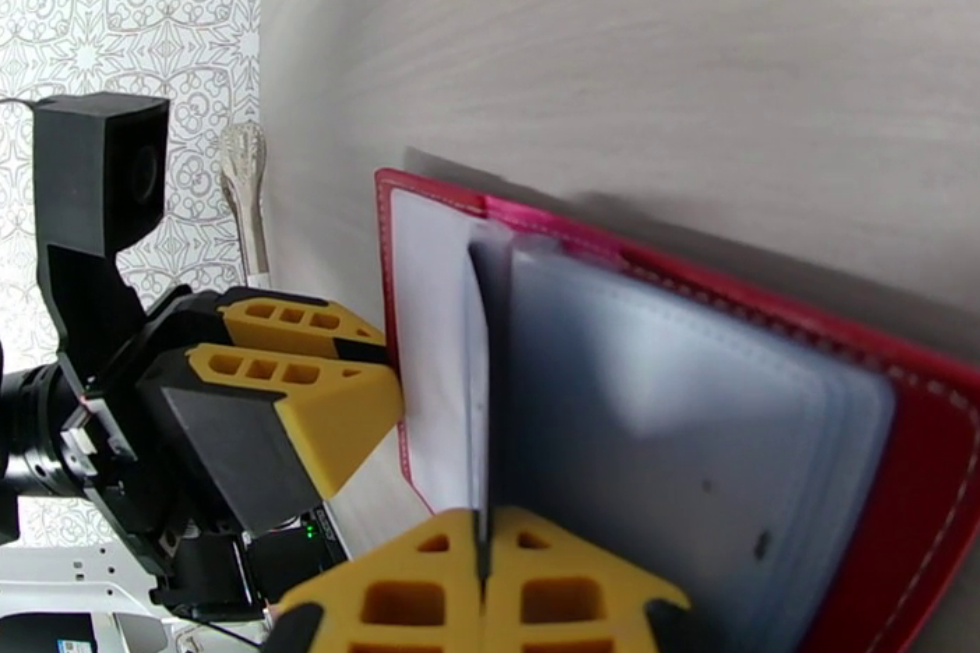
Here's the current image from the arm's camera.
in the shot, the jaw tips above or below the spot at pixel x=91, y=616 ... above
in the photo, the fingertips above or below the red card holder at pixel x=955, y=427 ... below
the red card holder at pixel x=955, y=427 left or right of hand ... right
